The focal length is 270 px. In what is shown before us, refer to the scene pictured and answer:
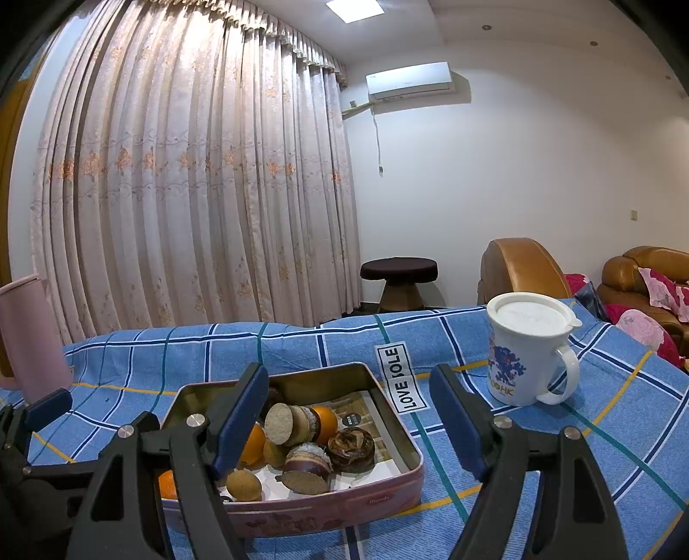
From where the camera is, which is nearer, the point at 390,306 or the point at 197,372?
the point at 197,372

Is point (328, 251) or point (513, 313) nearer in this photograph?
point (513, 313)

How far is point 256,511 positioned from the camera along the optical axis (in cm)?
11.0

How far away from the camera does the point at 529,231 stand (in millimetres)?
1883

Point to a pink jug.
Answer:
[30, 340]

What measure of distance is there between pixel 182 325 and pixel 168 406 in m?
1.03

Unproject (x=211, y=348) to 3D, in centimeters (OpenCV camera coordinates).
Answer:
(-17.9, 6.8, 31.0)

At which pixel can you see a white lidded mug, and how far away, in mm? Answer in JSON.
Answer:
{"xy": [527, 353], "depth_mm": 192}

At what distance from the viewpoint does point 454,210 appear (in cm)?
212.7

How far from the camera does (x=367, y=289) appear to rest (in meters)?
2.64

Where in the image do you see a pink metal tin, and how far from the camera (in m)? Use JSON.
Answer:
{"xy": [357, 502], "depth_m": 0.123}

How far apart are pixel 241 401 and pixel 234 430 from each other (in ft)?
0.04

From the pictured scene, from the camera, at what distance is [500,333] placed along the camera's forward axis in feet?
0.70

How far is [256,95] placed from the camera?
1.25m

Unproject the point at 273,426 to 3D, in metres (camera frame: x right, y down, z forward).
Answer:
(-0.057, 0.100, 0.180)

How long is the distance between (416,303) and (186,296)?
1630 mm

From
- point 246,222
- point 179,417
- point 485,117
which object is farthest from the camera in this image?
point 485,117

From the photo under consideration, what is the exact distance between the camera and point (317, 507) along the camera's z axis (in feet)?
0.38

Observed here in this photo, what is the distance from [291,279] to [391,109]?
6.171 feet

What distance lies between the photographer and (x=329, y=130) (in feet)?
6.59
